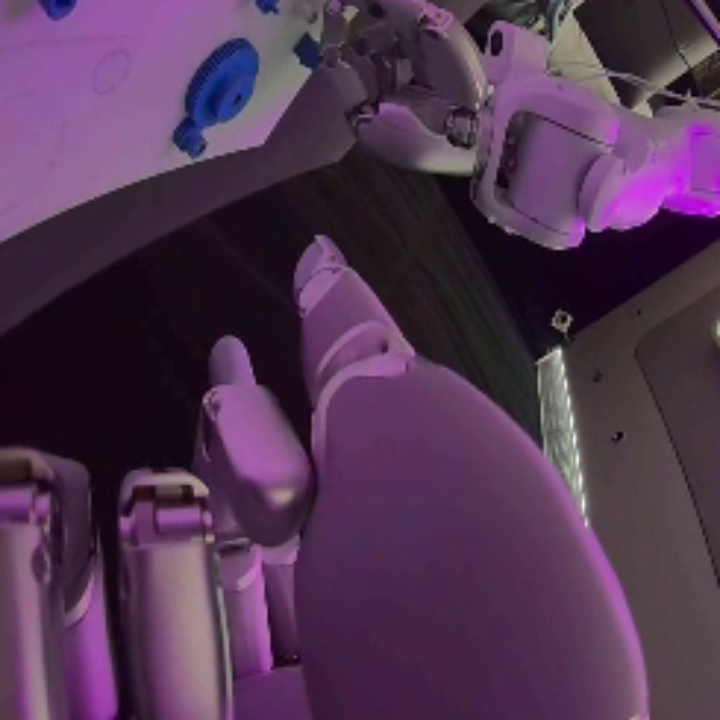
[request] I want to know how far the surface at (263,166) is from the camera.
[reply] About 0.496 metres
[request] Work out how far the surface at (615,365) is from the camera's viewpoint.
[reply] About 2.160 metres
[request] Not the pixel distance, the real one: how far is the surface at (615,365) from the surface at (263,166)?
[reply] About 2.372 metres
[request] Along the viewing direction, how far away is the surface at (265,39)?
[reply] About 0.265 metres
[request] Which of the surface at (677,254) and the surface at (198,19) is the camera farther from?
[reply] The surface at (677,254)
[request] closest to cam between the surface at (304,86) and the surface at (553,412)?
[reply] The surface at (304,86)
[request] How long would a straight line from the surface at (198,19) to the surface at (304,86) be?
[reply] About 0.225 metres
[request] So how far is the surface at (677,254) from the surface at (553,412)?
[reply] About 1.353 metres
